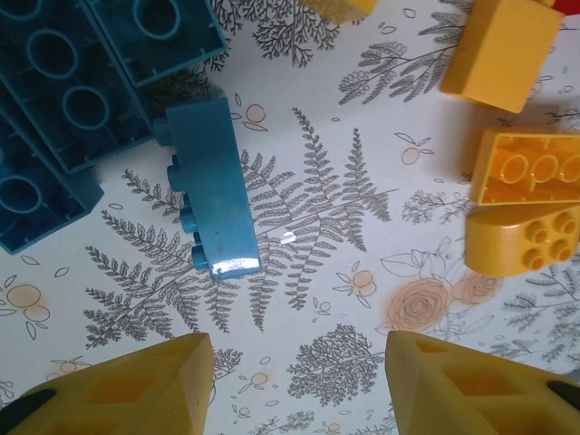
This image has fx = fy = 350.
point (380, 234) distance to camera (cm):
18
point (166, 369) distance to camera (cm):
7
point (285, 319) distance to camera (cm):
19
point (200, 204) distance to camera (cm):
12
measured depth of point (378, 420) (cm):
24
front-most of point (449, 420), point (483, 140):
point (449, 420)
point (285, 319) to point (200, 204) dist (cm):
9
